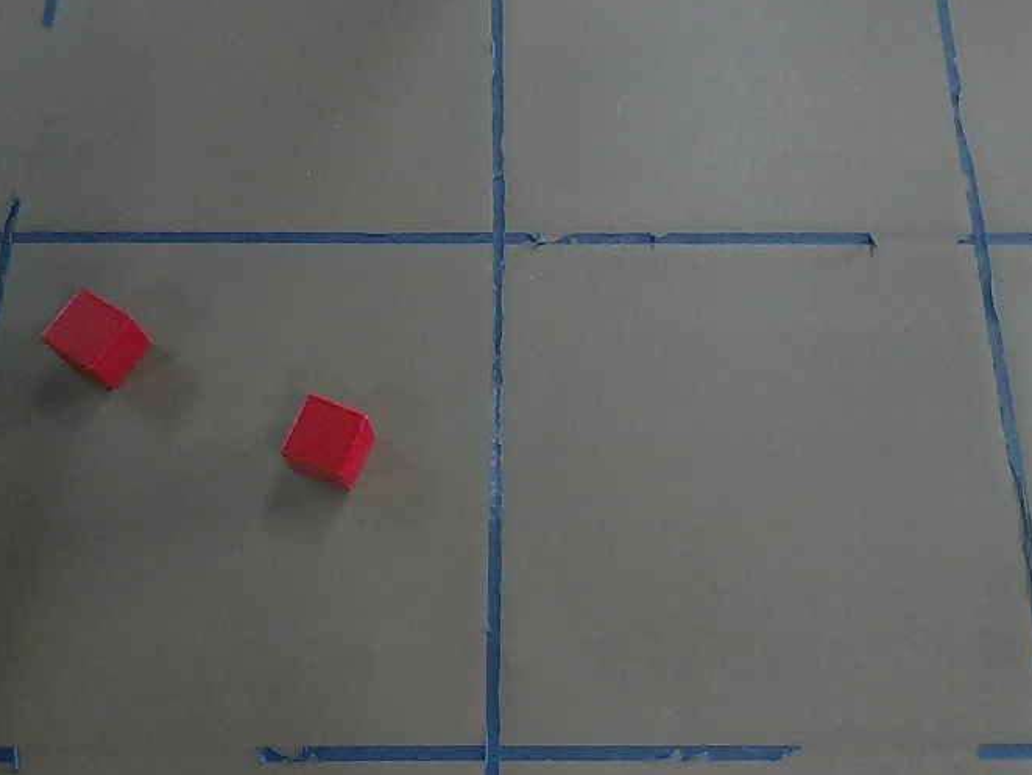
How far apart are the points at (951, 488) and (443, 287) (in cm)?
42.3
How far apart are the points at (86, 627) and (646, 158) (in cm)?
57.4
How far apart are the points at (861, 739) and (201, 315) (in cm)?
58.8
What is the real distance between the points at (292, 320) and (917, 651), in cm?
53.4
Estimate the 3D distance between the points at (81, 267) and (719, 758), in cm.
62.3
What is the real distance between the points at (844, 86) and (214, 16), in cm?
56.0
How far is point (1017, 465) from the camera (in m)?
0.83
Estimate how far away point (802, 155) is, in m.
0.93
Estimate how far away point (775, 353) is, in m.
0.86
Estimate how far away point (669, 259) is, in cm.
89.3
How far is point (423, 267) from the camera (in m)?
0.89
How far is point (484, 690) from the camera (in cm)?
77.2
